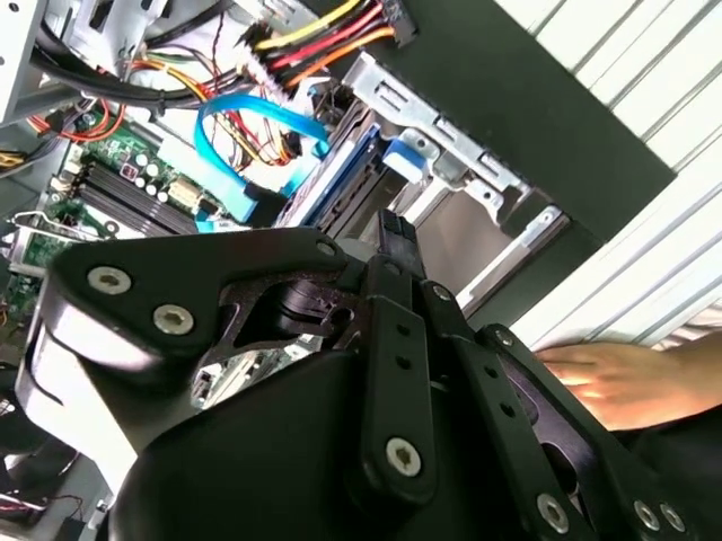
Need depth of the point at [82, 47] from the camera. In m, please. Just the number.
0.246
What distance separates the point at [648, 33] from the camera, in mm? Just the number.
295
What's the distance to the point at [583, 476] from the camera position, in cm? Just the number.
9.4
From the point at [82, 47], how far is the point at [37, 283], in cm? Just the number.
22.2
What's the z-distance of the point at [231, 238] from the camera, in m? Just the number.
0.098
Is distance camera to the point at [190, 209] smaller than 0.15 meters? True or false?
False
